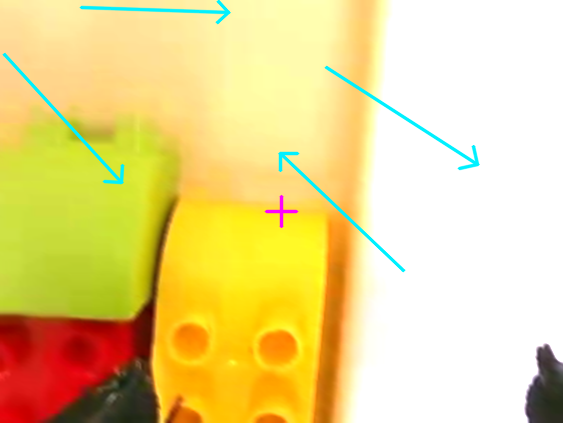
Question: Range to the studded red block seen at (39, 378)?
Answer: roughly 106 millimeters

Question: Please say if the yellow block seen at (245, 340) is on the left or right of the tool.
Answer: left

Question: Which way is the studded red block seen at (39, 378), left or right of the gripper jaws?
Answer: left

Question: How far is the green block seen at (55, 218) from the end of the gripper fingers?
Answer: roughly 57 millimeters

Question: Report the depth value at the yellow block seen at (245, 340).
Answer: roughly 105 millimeters

